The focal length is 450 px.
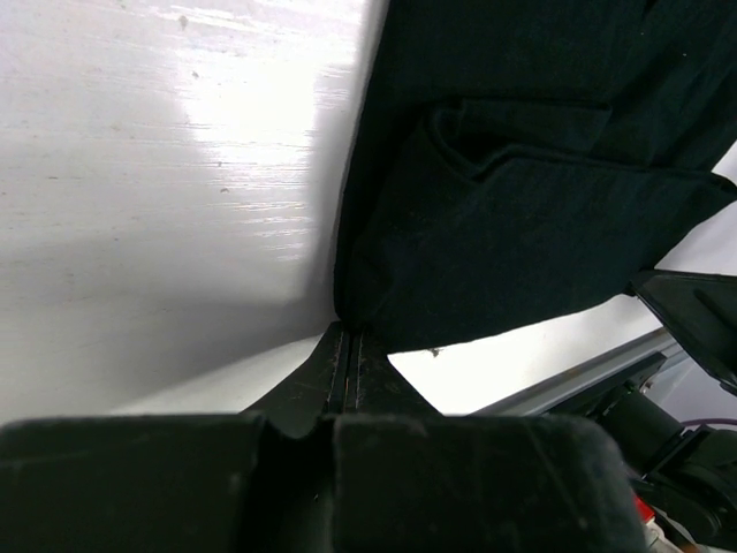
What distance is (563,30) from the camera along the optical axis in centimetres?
13.1

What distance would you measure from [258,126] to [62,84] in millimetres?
37

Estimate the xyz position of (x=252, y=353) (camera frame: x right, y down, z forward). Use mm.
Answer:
(-37, 22, 141)

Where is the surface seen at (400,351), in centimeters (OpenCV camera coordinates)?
(1.1, 2.8, 18.2)

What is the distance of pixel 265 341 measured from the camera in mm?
141

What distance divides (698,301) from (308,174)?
25.9cm

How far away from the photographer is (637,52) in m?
0.16

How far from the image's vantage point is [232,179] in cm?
10.4

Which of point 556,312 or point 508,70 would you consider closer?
point 508,70

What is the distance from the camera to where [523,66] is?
13.1 cm

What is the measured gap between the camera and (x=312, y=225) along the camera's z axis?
4.91 inches

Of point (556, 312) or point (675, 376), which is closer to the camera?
point (556, 312)

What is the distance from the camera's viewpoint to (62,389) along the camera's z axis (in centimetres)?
11.1

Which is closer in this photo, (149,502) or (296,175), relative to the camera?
(149,502)

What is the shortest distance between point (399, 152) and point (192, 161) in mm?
55

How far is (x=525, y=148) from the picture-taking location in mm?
147

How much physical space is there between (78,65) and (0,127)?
0.02 meters
